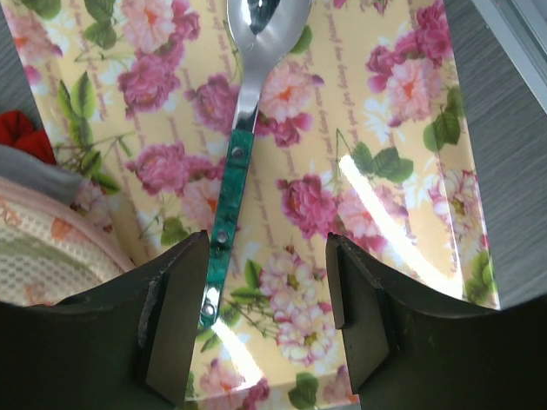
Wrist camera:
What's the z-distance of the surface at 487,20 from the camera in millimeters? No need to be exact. 178 millimetres
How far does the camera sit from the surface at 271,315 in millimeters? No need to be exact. 203 millimetres
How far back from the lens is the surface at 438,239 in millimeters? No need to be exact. 192 millimetres
